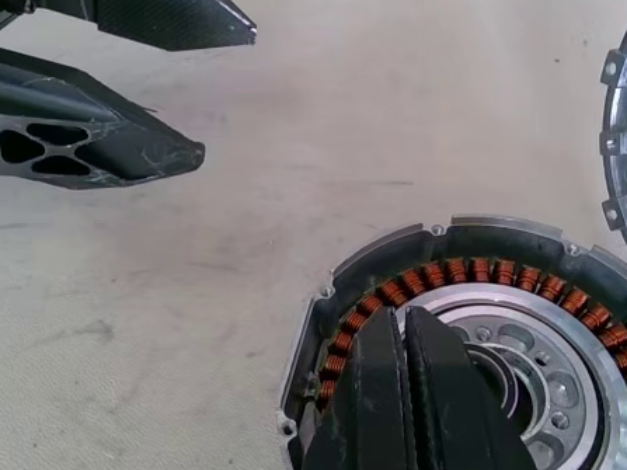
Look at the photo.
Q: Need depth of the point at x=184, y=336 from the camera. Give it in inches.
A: 5.9
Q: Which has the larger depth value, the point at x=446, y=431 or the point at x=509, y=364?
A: point at x=509, y=364
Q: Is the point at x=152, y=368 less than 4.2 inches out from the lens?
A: no
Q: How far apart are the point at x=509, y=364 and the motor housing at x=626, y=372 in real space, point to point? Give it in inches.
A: 1.0
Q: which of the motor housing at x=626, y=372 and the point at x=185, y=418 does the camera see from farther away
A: point at x=185, y=418
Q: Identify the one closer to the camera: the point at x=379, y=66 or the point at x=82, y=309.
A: point at x=82, y=309
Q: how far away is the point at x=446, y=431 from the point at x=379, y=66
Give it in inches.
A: 7.2
